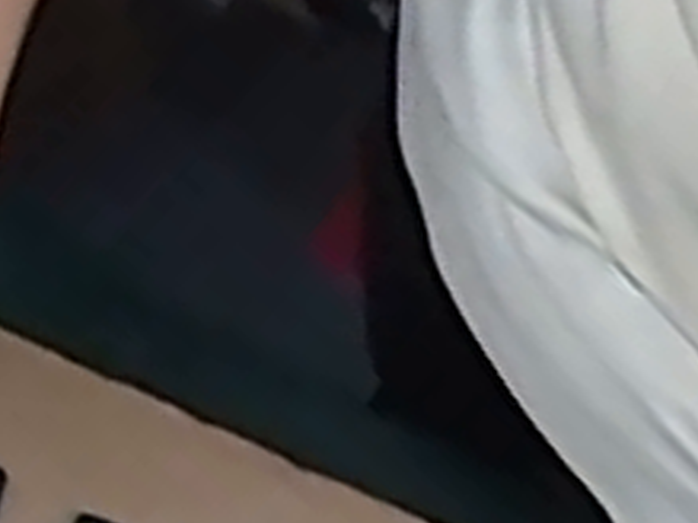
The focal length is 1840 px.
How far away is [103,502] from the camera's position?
1.753ft

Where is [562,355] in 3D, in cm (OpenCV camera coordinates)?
(5.3, 2.4, 47.2)

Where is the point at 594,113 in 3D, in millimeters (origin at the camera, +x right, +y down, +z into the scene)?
(51, -31, 390)

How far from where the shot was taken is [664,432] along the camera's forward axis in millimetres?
446

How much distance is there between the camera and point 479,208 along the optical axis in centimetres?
48.4

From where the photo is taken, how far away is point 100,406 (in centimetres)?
54.9

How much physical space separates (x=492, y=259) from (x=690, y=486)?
0.08 meters

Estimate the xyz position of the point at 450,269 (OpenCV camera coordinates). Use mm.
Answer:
(29, 2, 530)

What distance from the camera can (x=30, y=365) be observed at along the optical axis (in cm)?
55.1

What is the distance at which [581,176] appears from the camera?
1.325ft

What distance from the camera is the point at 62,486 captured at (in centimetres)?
53.4

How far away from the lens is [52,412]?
545 millimetres

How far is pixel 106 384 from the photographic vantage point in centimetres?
55.3
